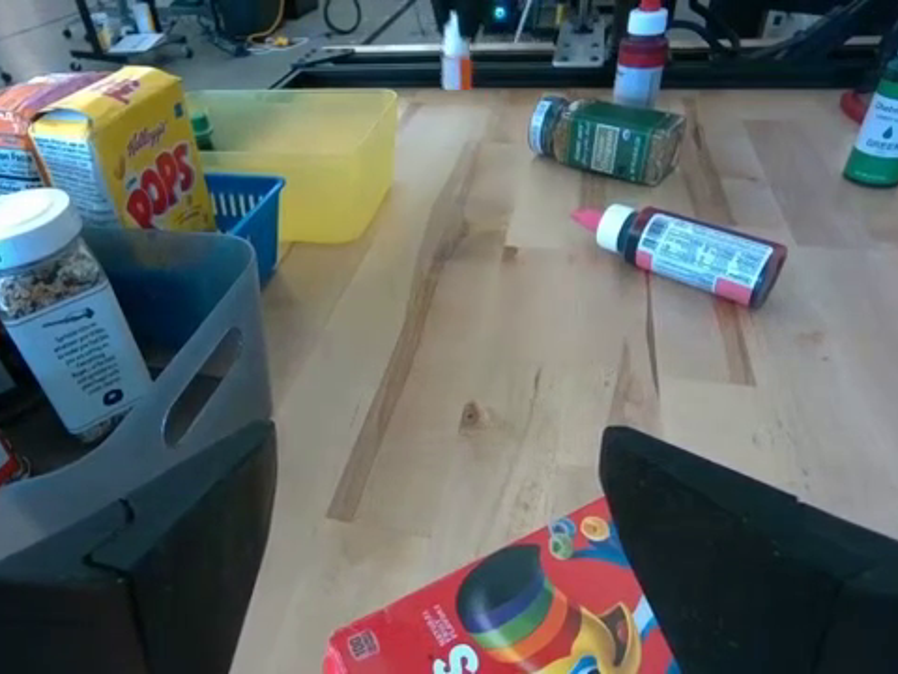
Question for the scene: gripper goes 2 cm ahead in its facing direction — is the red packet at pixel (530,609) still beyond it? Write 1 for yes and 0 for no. 1
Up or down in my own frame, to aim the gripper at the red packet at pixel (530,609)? down
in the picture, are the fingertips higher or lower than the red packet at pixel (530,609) higher
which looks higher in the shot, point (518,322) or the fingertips point (518,322)
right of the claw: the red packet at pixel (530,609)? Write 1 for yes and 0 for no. 1
